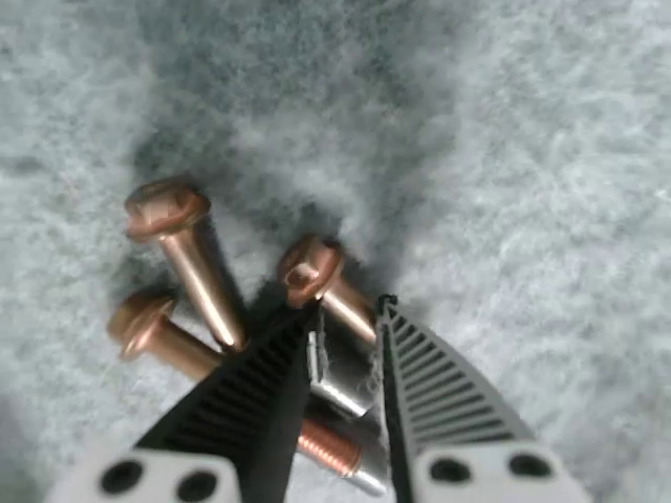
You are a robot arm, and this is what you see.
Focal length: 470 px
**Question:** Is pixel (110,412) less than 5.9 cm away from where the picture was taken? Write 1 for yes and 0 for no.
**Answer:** 0

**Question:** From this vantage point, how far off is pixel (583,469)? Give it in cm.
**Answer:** 15.8 cm

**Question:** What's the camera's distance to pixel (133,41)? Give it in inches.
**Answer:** 4.3 in

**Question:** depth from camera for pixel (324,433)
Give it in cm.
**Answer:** 13.5 cm

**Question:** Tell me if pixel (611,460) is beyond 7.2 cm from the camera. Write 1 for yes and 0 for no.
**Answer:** 1

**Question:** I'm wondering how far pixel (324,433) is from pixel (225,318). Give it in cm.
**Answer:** 4.6 cm

